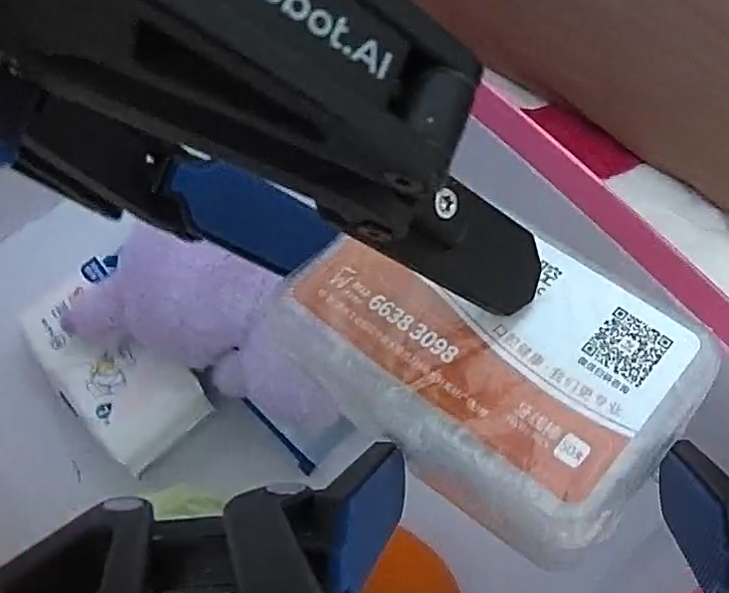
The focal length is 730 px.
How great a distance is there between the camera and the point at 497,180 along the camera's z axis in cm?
19.8

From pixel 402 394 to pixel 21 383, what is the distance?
176 mm

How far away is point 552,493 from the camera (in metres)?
0.10

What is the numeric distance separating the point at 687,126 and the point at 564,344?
0.598 ft

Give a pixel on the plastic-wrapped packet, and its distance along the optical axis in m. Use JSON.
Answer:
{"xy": [497, 400], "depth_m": 0.105}

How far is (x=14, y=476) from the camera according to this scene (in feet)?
0.73

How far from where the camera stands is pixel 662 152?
0.27m

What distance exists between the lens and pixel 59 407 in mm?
233

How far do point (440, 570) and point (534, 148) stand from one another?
0.12 metres

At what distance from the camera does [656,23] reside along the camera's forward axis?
231 mm

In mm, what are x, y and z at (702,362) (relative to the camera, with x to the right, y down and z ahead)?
(48, 10, 99)

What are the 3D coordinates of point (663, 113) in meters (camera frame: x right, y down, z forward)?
(0.108, -0.068, 0.252)

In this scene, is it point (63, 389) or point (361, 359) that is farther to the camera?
point (63, 389)

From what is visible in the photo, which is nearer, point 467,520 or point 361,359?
point 361,359

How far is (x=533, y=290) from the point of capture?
0.365 feet

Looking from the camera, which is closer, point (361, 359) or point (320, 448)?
point (361, 359)

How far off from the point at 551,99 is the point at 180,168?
19.3 centimetres

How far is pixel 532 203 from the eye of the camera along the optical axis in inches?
7.56
